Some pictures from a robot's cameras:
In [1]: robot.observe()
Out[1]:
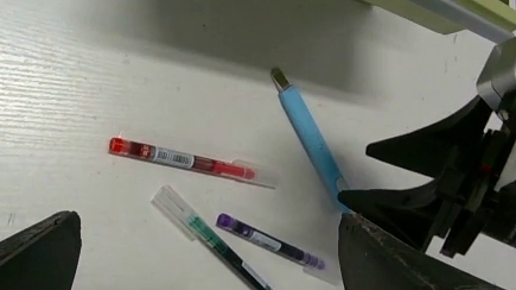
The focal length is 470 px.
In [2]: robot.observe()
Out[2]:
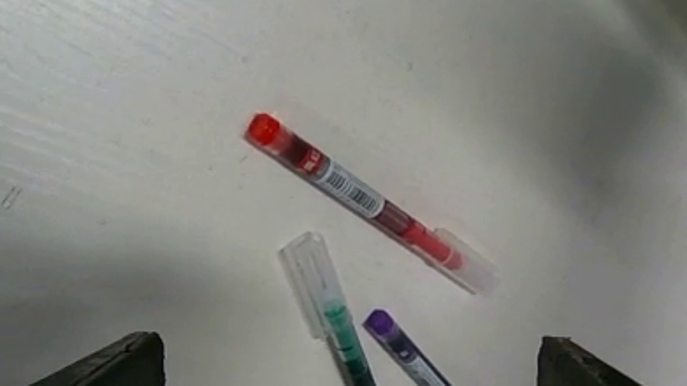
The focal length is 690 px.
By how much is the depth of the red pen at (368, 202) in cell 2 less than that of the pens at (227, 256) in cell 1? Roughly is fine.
9 cm
